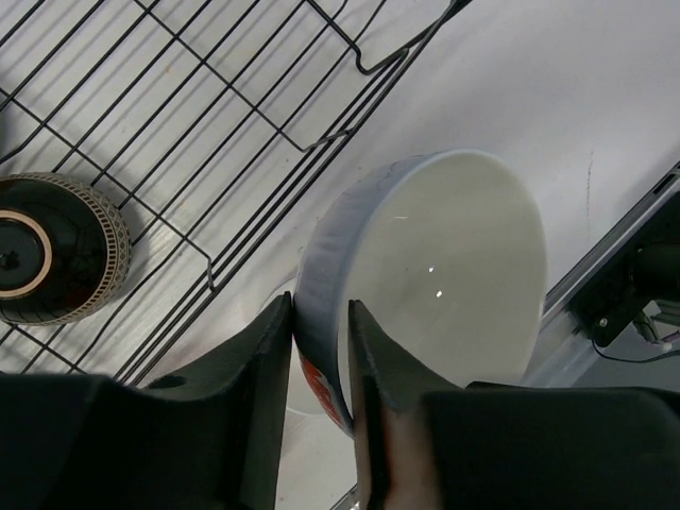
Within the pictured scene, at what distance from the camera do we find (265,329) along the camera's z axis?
109mm

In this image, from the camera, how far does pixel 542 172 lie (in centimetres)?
43.3

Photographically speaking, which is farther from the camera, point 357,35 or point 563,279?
point 563,279

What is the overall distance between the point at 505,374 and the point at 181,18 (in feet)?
1.161

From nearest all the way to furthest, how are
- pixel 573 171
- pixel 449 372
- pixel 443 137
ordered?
pixel 449 372
pixel 443 137
pixel 573 171

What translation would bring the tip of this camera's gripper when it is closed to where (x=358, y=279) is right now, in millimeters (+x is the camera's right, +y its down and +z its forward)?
(15, -8, 34)

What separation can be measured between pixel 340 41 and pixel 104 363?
0.347 meters

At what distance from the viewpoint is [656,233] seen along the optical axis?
0.460m

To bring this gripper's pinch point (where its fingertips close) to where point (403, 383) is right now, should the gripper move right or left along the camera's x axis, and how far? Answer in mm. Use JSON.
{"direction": "right", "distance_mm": 18}

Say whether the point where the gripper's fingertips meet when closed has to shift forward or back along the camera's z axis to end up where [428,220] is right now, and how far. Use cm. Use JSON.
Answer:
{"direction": "forward", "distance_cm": 3.8}

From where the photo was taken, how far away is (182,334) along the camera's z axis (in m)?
0.357

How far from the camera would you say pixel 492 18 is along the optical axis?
1.320 feet

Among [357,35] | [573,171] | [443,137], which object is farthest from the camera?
[573,171]

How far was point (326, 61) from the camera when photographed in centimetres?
36.9

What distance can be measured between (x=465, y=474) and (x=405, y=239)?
0.164 metres

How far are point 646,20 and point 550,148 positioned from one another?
7.05 inches

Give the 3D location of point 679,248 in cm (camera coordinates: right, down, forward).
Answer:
(34.6, -1.0, 41.7)

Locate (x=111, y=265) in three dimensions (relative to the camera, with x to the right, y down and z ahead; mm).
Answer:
(-161, 5, 292)

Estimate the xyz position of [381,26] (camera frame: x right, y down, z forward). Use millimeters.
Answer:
(40, -212, 377)

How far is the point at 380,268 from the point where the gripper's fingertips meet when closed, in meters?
0.050

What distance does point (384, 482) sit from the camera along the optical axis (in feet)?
0.208

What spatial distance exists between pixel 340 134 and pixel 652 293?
0.370 metres

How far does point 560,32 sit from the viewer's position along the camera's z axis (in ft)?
1.382

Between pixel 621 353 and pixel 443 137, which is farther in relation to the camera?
pixel 621 353

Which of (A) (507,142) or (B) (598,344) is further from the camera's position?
(B) (598,344)

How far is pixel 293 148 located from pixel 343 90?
7.0cm

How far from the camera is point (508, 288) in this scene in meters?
0.193
